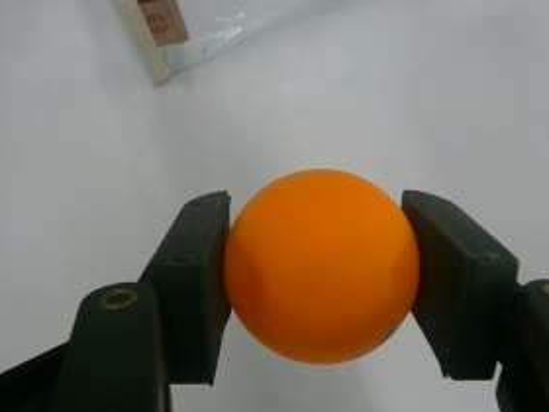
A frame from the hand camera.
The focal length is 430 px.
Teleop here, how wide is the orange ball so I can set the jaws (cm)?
4.2 cm.
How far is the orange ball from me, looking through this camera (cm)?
8.7 cm.
